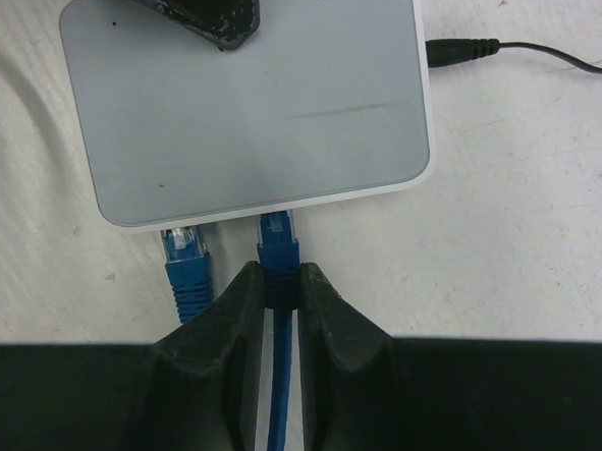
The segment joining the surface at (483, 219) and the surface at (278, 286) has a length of 7.9 cm.
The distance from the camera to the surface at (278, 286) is 13.9 cm.
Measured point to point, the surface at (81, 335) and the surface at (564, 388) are 15.7 cm apart.
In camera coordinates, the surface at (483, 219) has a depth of 16.2 cm.
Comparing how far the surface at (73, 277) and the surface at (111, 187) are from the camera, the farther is the surface at (73, 277).
